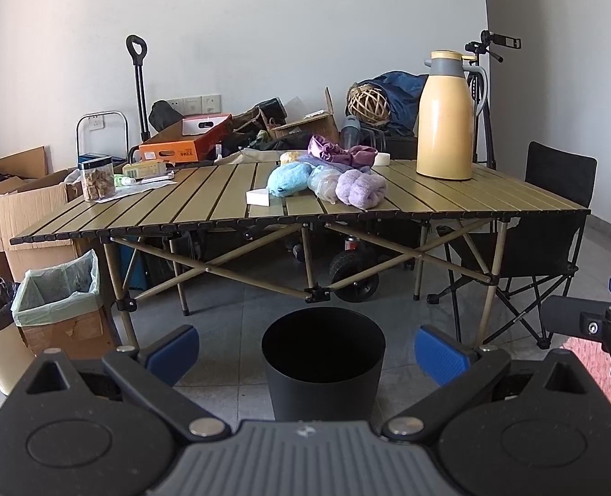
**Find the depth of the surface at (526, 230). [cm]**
95.1 centimetres

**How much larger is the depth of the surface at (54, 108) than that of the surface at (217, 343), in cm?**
29.6 centimetres

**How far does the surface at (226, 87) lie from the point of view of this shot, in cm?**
142.0 centimetres

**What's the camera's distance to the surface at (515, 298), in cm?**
113.5 centimetres

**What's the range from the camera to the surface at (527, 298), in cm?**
113.2 centimetres

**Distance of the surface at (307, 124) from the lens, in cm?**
115.5 centimetres

